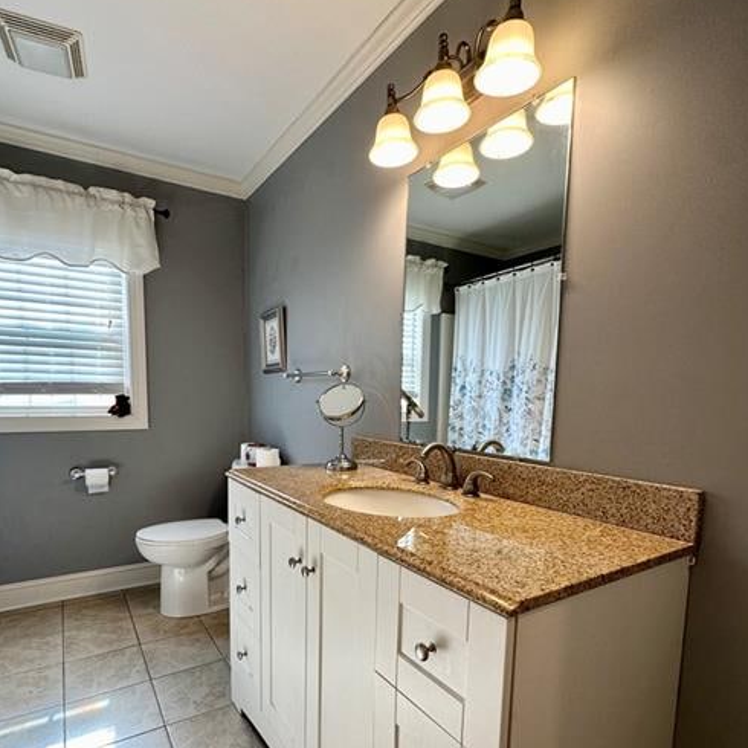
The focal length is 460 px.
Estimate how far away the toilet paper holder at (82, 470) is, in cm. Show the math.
Edge pixels: (68, 473), (117, 470)
Actual span ≈ 26.3 cm
Span in pixels = √((117 - 68)² + (473 - 470)²) = 49 px
Depth = focal length × actual span / span in pixels = 460 × 26.3 / 49 = 246.9 cm
